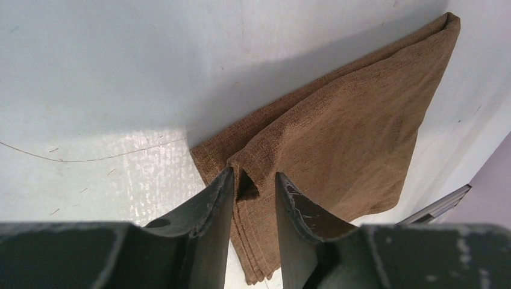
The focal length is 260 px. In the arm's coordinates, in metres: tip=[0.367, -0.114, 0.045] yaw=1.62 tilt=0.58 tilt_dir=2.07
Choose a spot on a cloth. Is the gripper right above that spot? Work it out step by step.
Cloth: pixel (332, 135)
Spot straight below the gripper: (242, 162)
Gap right in the image ≈ 0.097 m
Gap up in the image ≈ -0.024 m, after correcting for the viewing angle (in raw pixels, the point is above the landing spot)
Image right, in the arm's axes = (cos(yaw), sin(yaw)) = (cos(1.62), sin(1.62)) = (-0.049, 0.999)
Image up, in the arm's axes = (-sin(yaw), cos(yaw)) = (-0.999, -0.049)
Move = gap right × image right + gap up × image up = 0.097 × (-0.049, 0.999) + (-0.024) × (-0.999, -0.049) = (0.019, 0.098) m
New position = tip + move = (0.367, -0.114) + (0.019, 0.098) = (0.386, -0.016) m
Distance to move = √(0.019² + 0.098²) = 0.100 m
Lined up (within 0.02 m)? 0.100 ≥ 0.02, so no
